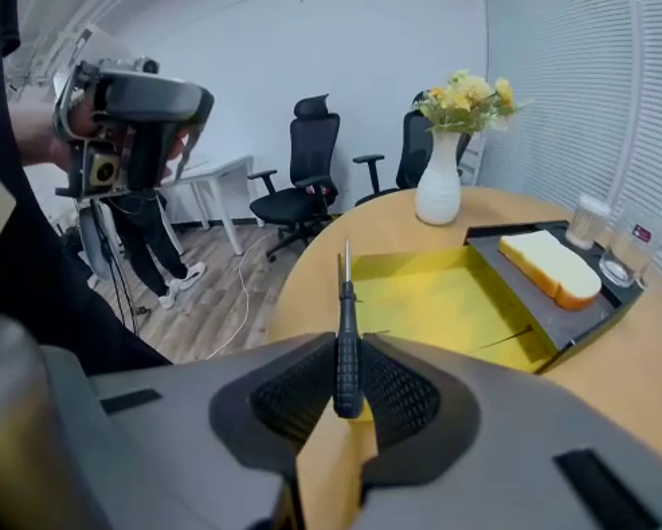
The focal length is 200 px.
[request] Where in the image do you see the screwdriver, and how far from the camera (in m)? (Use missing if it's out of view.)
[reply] (x=348, y=356), 0.11 m
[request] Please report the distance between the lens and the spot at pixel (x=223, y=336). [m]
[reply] 1.12
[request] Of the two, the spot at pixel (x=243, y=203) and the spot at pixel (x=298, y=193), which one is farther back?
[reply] spot at pixel (x=243, y=203)
